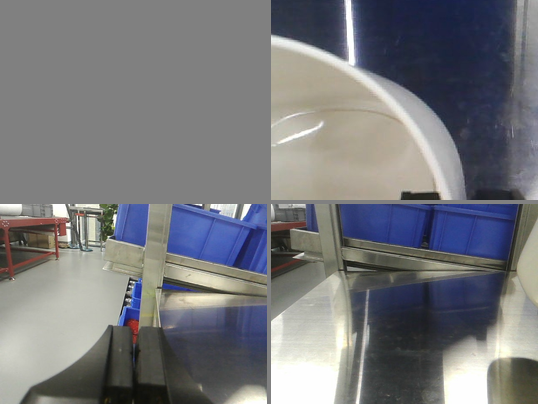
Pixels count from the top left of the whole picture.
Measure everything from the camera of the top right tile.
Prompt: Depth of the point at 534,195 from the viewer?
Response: That's 29.7 cm.

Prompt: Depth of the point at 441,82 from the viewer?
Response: That's 35.0 cm.

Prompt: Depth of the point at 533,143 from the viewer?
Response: That's 31.2 cm.

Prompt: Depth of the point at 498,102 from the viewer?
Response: That's 33.3 cm.

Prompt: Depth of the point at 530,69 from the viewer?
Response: That's 34.1 cm.

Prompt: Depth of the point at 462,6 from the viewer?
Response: That's 38.2 cm.

